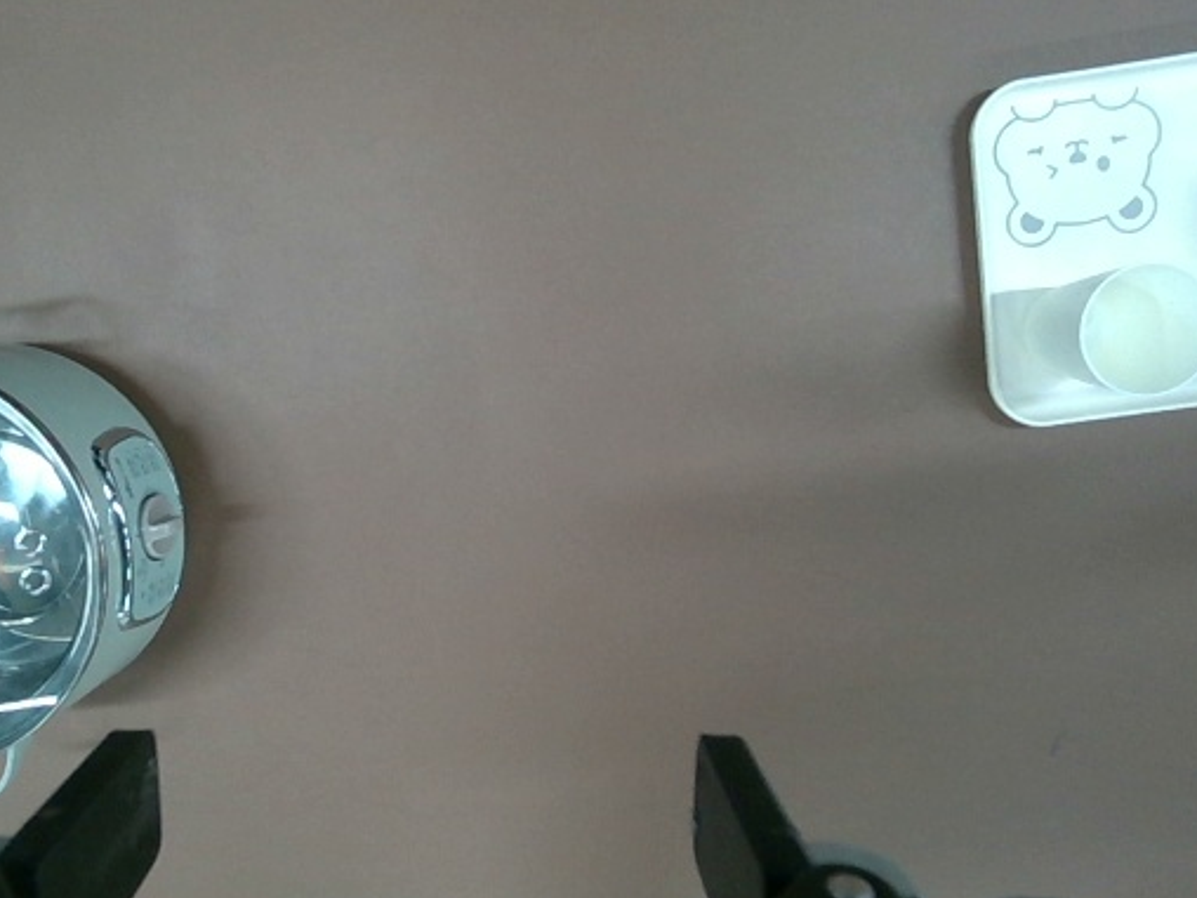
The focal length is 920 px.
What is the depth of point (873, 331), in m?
0.604
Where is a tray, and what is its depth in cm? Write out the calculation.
Location: (1028, 371)
Edges: (1096, 70), (1124, 415)
Span in the image = sqrt((1124 - 1096)**2 + (415 - 70)**2) = 346 px
True span ~ 22.2 cm
Depth = focal length * true span / span in the image = 920 * 22.2 / 346 = 59.0 cm
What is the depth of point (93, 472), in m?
0.527
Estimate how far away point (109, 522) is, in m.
0.526
